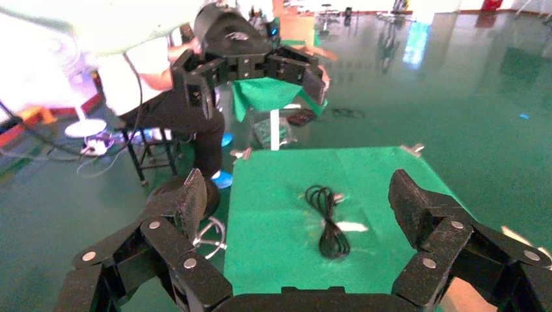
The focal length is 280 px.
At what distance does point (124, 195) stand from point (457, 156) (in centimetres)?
234.7

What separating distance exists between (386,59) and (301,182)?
141.28 inches

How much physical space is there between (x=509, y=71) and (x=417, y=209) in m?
4.366

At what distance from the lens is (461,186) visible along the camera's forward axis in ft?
5.829

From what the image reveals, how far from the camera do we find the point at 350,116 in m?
2.581

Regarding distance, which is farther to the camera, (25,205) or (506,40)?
(506,40)

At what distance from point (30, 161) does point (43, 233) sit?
0.962 m

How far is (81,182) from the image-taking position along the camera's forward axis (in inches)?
79.79

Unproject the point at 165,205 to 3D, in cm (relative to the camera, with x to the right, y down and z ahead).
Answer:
(-4.4, 1.8, 11.2)

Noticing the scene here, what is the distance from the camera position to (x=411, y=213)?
0.122 m

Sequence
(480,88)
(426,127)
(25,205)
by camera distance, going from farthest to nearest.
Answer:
(480,88) > (426,127) > (25,205)

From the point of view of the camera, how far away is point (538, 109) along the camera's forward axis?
258.1 centimetres

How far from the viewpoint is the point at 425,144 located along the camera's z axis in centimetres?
216.7

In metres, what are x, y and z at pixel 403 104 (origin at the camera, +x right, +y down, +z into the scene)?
(1.213, -0.532, 2.737)

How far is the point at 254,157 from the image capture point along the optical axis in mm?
912

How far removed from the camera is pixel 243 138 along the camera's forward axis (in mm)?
2329

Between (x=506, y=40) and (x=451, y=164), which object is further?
(x=506, y=40)

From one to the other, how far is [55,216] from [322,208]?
1836mm

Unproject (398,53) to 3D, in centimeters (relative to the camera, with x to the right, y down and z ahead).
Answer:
(169.1, -148.9, 397.4)

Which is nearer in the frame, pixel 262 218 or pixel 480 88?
pixel 262 218

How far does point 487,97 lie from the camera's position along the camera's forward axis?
280.9 centimetres

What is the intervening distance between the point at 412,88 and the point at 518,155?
4.158 ft

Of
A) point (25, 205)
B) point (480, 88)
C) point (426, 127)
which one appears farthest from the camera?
point (480, 88)
